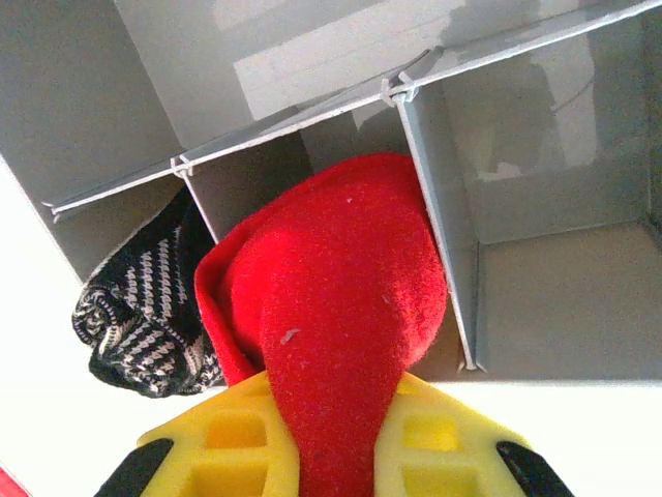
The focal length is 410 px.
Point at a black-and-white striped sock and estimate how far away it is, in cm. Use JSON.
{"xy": [145, 311], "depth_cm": 12.4}
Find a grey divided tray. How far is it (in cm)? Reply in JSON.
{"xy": [434, 207], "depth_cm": 9.5}
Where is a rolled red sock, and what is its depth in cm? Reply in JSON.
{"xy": [340, 290], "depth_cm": 7.3}
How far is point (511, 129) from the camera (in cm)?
15.0
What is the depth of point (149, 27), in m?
0.176
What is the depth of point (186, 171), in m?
0.110
